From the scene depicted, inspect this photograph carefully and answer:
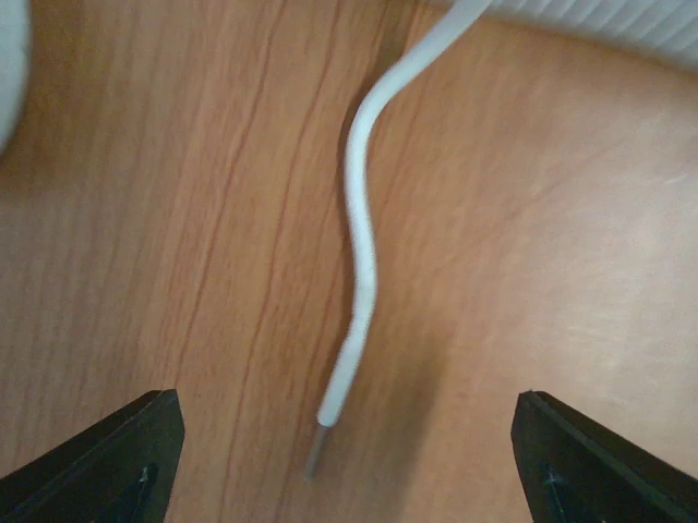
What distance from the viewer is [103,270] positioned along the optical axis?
12.6cm

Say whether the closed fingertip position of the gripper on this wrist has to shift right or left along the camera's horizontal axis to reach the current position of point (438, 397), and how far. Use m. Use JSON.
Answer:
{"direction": "right", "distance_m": 0.027}

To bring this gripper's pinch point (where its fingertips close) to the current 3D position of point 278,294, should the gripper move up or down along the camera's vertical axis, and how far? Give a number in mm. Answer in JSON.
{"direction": "up", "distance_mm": 25}

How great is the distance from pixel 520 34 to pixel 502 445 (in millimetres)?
115

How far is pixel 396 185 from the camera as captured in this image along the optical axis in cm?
11.9

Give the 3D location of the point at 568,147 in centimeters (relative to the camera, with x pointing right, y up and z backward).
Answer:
(6.1, 3.2, -11.5)

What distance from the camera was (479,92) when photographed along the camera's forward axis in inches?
4.55

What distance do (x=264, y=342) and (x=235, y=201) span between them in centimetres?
4.2

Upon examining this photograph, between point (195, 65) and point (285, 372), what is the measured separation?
0.091 meters

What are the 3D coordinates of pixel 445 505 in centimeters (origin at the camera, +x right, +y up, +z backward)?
(3.0, -7.2, -12.6)

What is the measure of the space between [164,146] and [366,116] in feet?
0.192

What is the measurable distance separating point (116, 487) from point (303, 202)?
0.079 m

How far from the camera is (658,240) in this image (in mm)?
116

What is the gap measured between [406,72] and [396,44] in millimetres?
10

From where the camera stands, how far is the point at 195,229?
0.123 metres

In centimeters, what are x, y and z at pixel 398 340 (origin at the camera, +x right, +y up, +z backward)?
(1.5, -2.2, -12.3)

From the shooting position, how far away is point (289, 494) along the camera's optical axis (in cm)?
12.9

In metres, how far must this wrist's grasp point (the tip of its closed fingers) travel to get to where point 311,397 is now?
0.033

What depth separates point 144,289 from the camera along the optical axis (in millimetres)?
126

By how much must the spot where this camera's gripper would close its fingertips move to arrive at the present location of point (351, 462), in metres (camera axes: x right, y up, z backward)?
(0.001, -0.025, -0.031)

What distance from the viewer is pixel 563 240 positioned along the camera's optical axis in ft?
0.386

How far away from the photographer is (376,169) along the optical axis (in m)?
0.119
